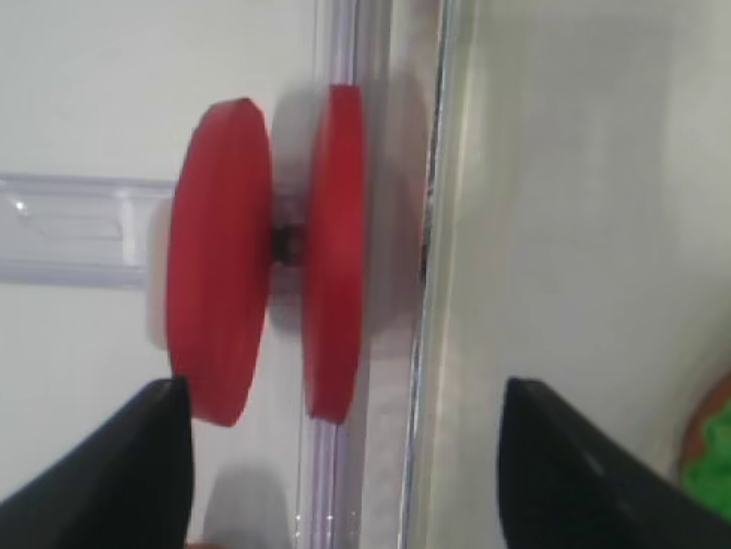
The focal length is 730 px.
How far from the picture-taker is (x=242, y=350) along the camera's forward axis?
0.179 m

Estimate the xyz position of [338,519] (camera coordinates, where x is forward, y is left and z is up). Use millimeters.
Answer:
(248, 9, -81)

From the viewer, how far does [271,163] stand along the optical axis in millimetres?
211

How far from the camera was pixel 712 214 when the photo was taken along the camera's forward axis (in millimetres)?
220

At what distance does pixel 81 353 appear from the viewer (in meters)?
0.242

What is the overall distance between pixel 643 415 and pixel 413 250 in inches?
3.50

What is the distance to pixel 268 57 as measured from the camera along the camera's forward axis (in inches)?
8.49

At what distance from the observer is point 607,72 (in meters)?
0.212

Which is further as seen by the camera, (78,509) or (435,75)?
(435,75)

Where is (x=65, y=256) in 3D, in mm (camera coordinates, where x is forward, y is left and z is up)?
(234, 97, 6)

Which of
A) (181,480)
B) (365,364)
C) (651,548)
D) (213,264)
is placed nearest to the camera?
(651,548)

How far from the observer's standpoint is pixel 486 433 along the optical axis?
0.241 meters

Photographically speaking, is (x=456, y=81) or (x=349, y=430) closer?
(x=456, y=81)

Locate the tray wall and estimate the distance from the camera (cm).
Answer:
[458, 211], 22.4 cm

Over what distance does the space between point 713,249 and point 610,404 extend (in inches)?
2.24

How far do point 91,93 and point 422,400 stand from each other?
0.141 m

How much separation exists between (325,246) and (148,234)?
4.00 inches

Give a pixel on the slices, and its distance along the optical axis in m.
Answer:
(220,273), 0.154 m

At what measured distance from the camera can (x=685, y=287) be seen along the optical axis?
0.741ft
